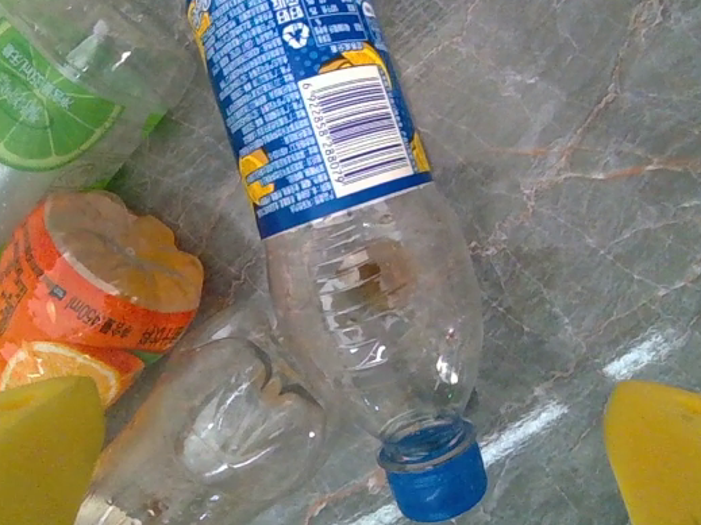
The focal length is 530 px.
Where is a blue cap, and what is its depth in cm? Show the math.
Location: (432, 479)
Edge pixels: (391, 488), (480, 452)
Size in pixels = √((480 - 391)² + (488 - 452)²) = 96 px
True size ≈ 2.9 cm
Depth = focal length · true size / size in pixels = 530 · 2.9 / 96 = 16.0 cm
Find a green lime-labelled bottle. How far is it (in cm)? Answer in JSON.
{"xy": [10, 115], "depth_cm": 16.2}
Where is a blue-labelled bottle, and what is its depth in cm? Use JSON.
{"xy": [320, 143], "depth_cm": 14.1}
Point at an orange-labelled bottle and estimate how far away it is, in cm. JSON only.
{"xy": [64, 290], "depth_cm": 15.3}
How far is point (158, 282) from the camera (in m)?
0.17
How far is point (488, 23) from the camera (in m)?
0.19
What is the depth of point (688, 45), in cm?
17.7
